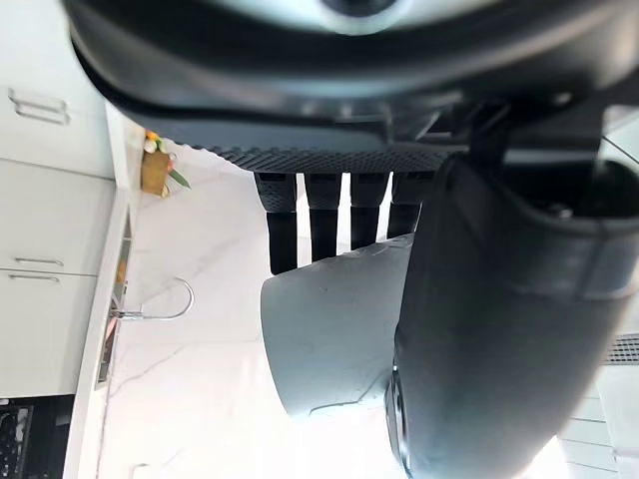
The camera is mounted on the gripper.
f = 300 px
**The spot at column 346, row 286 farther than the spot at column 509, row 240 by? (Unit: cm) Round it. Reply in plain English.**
6 cm more distance.

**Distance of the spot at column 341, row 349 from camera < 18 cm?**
Yes.

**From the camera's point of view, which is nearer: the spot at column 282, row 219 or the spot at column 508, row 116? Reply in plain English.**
The spot at column 508, row 116 is in front.

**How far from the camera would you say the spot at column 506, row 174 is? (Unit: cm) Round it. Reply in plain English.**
4 cm or so.

